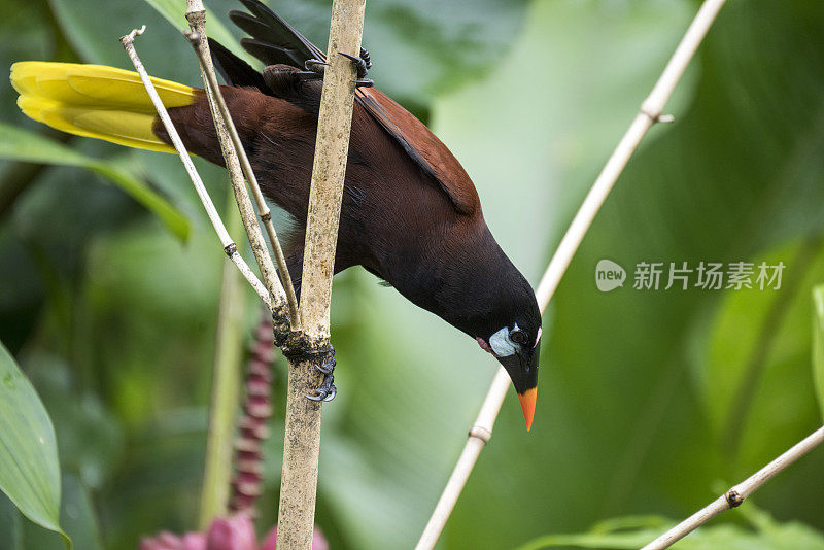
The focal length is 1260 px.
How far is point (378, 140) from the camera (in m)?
0.963
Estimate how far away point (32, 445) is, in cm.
83.7
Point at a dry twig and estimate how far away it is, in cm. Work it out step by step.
Location: (193, 171)
Edge pixels: (125, 37), (271, 309)
Span in pixels = sqrt((271 - 125)**2 + (309 - 37)**2) = 309 px
Actual span ~ 19.0 cm
Depth = focal length * actual span / span in pixels = 1260 * 19.0 / 309 = 77.5 cm
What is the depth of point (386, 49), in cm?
109.5
